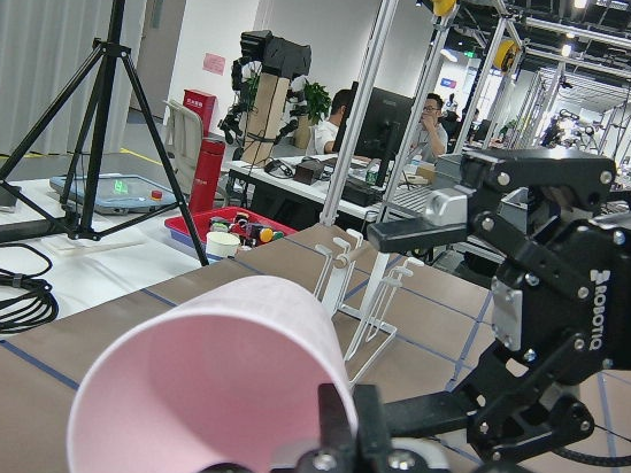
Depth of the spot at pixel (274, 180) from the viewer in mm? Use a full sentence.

The camera is separated from the spot at pixel (274, 180) by 2167 millimetres.

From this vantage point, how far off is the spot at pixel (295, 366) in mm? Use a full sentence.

Looking through the camera, the spot at pixel (295, 366) is about 213 millimetres away.

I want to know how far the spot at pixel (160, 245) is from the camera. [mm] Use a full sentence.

The spot at pixel (160, 245) appears at a camera distance of 1225 millimetres.

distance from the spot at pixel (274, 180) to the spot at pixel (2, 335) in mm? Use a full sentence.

Going straight from the spot at pixel (274, 180) to the spot at pixel (2, 335) covers 1475 millimetres.

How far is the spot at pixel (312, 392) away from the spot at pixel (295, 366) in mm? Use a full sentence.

The spot at pixel (312, 392) and the spot at pixel (295, 366) sit about 12 millimetres from each other.

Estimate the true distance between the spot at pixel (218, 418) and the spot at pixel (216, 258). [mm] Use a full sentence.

Taking depth into account, the spot at pixel (218, 418) and the spot at pixel (216, 258) are 936 millimetres apart.

